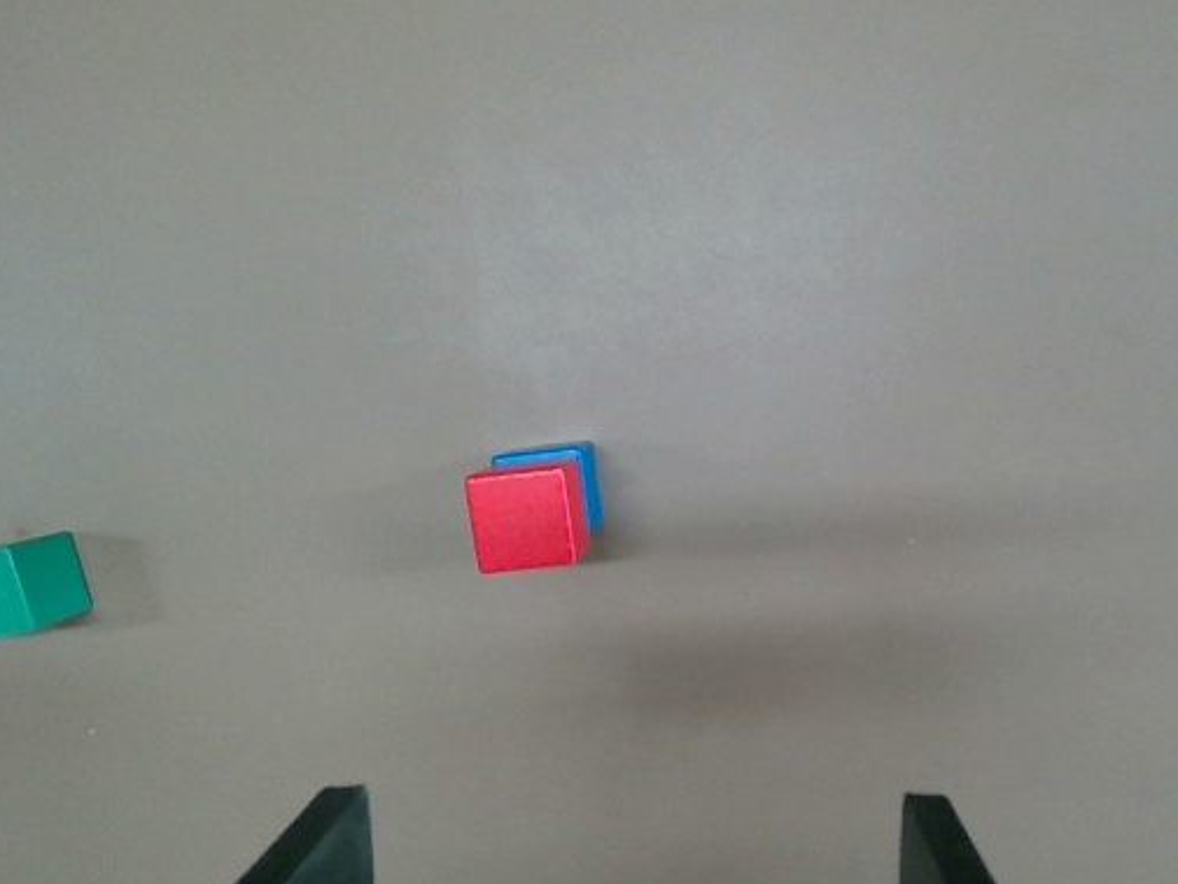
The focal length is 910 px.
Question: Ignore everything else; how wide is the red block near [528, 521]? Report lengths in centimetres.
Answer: roughly 5.5 cm

